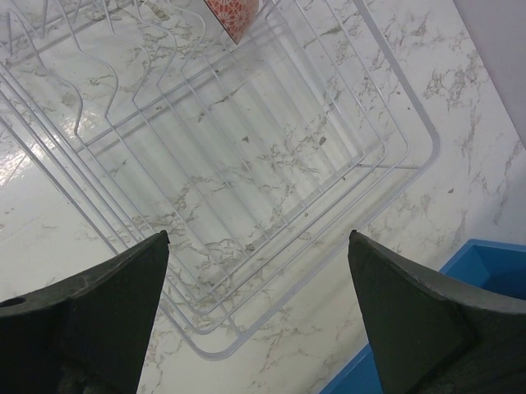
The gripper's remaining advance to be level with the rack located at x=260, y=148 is 0.21 meters.
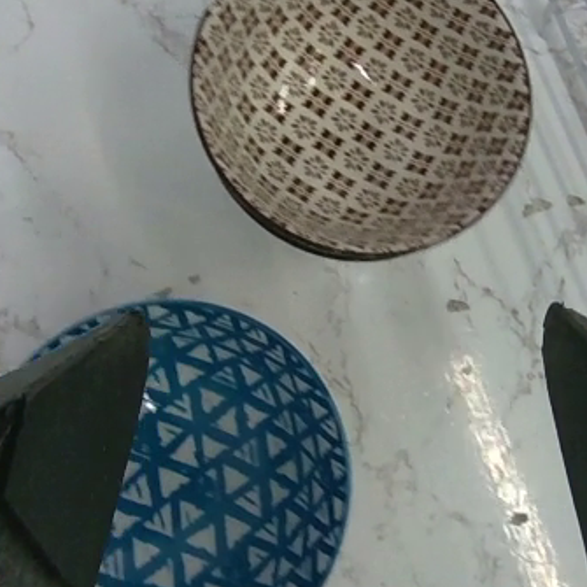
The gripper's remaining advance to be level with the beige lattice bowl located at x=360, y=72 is 0.15 meters.
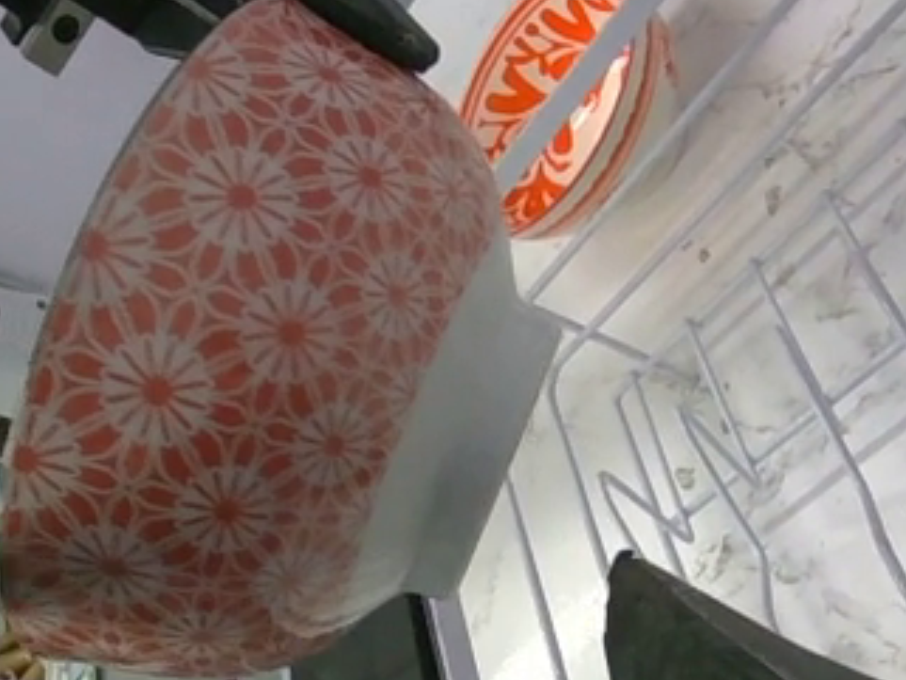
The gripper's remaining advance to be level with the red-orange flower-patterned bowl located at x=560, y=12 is 0.35 meters.
